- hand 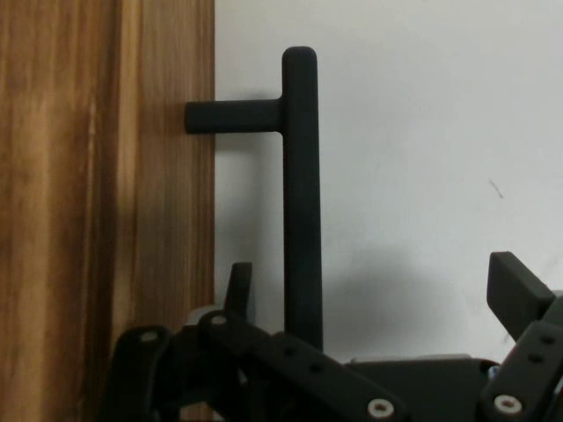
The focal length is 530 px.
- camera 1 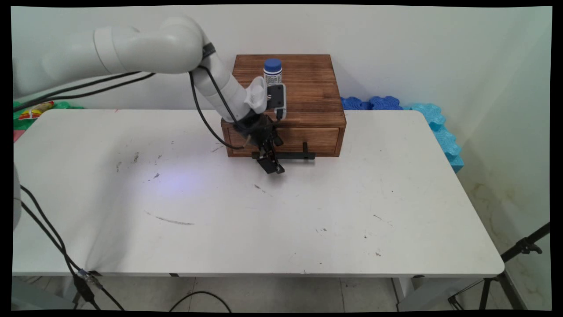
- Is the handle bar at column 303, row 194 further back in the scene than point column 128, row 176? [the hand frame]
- Yes
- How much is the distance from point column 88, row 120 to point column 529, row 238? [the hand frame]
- 20.6 centimetres
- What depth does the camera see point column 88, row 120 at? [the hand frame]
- 15.3 centimetres
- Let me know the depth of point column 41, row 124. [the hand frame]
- 15.3 centimetres
